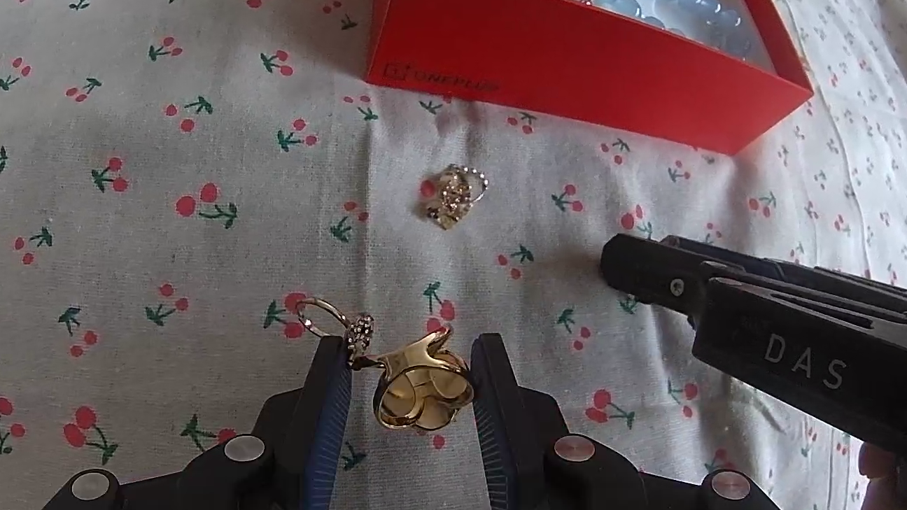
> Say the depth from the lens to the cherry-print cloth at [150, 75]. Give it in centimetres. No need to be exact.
15 centimetres
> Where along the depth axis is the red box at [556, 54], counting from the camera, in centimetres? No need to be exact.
16 centimetres
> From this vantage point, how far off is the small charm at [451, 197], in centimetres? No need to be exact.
17 centimetres
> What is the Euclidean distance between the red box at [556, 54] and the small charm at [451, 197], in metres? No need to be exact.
0.06 metres
